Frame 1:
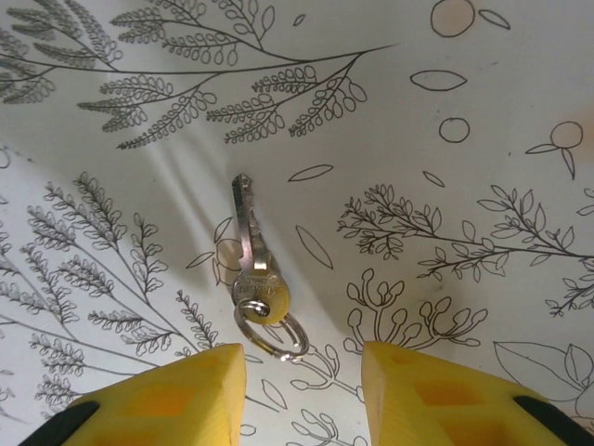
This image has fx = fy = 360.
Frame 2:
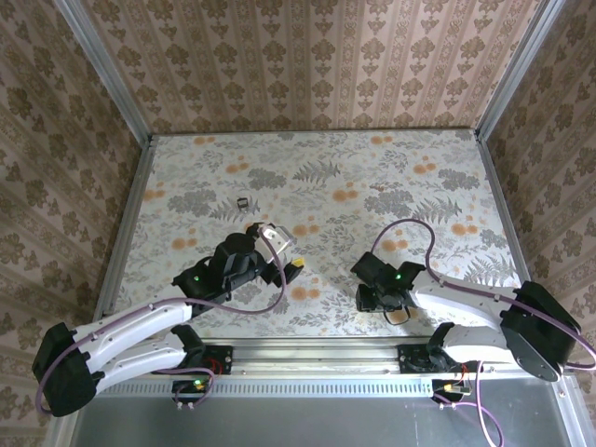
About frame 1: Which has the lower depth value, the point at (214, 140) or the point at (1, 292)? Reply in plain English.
Going with the point at (214, 140).
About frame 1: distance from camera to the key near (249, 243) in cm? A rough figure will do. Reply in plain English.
I'd say 9 cm.
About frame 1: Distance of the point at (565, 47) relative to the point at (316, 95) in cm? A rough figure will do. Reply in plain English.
They're about 5 cm apart.
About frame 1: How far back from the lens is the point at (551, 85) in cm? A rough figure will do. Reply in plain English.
7 cm or so.
